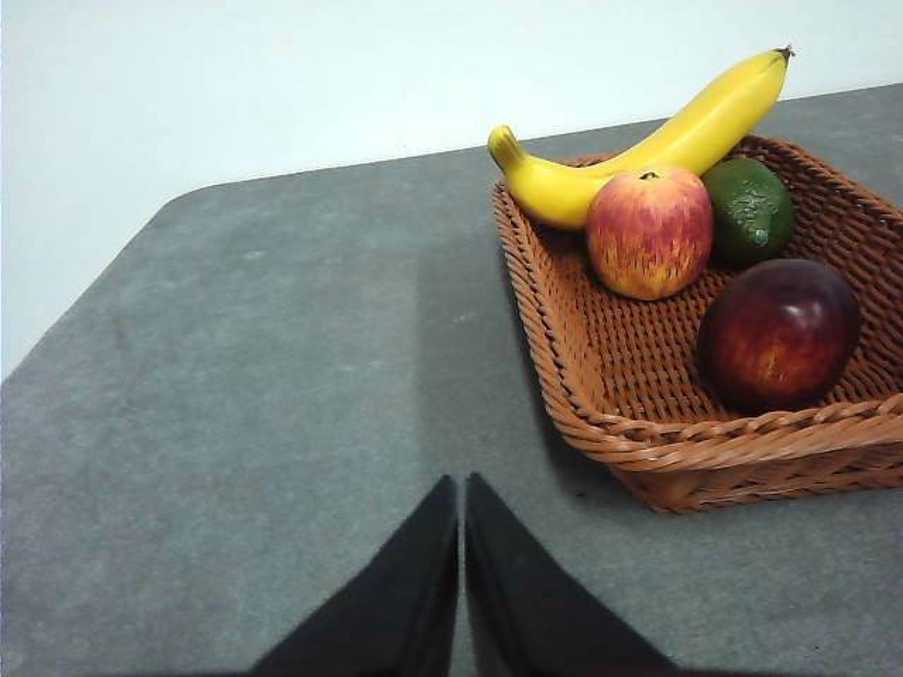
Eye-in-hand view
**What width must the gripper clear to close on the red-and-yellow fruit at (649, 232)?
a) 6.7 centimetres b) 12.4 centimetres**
a

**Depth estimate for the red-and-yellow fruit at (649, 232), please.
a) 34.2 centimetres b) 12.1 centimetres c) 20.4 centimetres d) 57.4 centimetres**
a

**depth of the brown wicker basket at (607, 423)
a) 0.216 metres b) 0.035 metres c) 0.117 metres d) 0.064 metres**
a

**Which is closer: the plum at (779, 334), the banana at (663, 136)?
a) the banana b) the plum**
b

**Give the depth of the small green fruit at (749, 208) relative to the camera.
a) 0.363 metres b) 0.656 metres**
a

